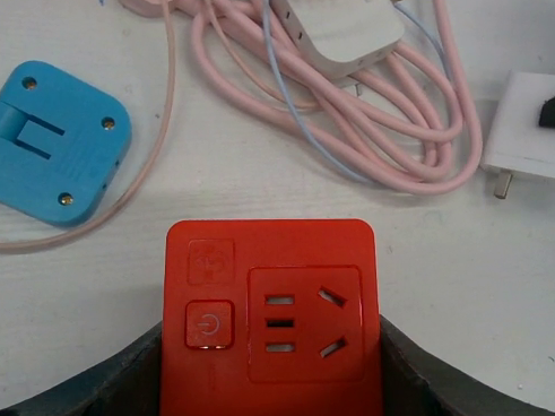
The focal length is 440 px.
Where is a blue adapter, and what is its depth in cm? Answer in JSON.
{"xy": [44, 152], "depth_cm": 19.1}
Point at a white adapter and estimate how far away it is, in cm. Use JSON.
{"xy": [522, 148], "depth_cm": 25.4}
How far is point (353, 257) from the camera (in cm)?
12.2
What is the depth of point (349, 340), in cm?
11.6
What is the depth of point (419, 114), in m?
0.26
